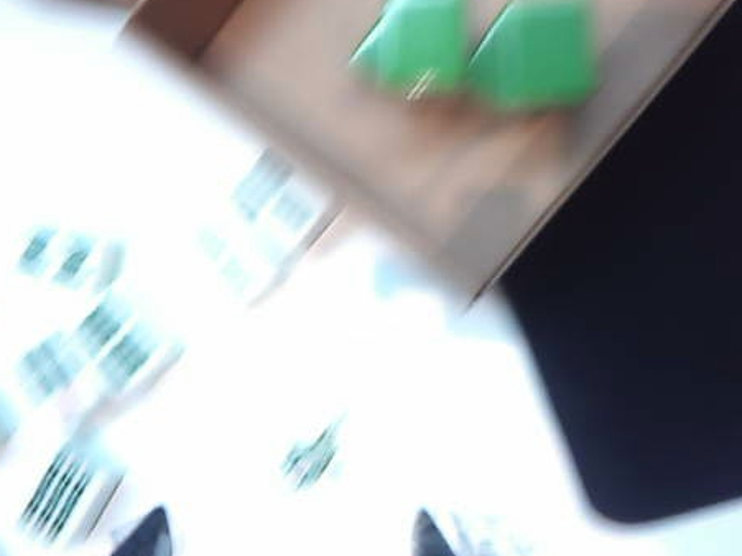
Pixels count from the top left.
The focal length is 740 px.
Q: What forward advance puts the fingertips level with the green-topped tile at (533, 61)? I need it in cm.
A: 22.8 cm
Q: Determine the left-right offset of the green-topped tile at (533, 61) from the fingertips. I need it in cm.
A: Right 7.4 cm
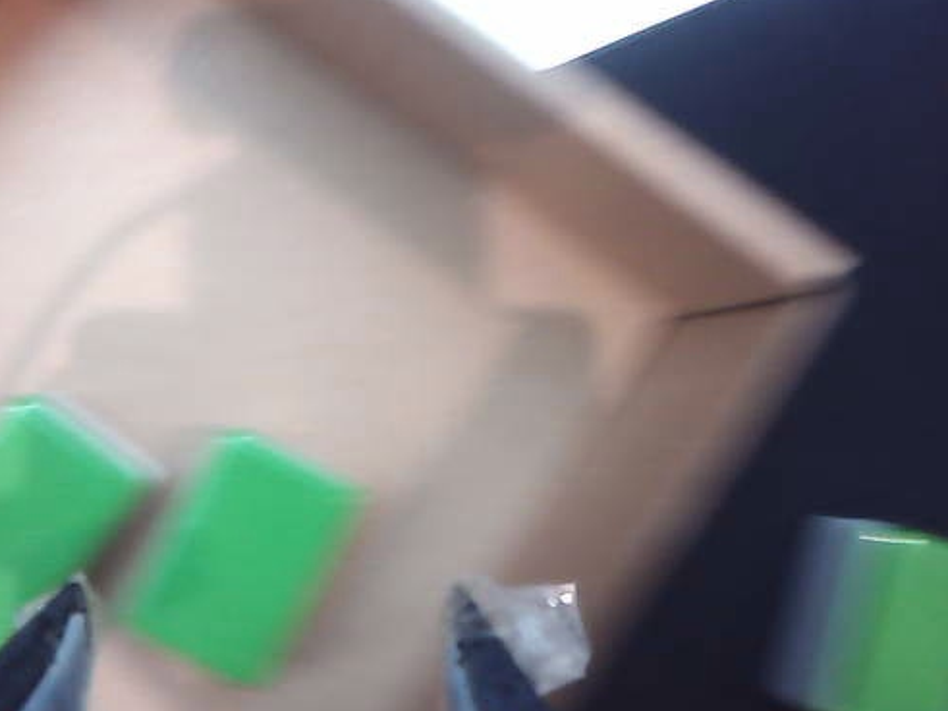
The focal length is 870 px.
Q: What forward advance puts the fingertips level with the box at (83, 126)? I need it in cm.
A: 13.1 cm
Q: Determine the left-right offset of the box at (83, 126) from the fingertips. I need it in cm.
A: Left 5.5 cm
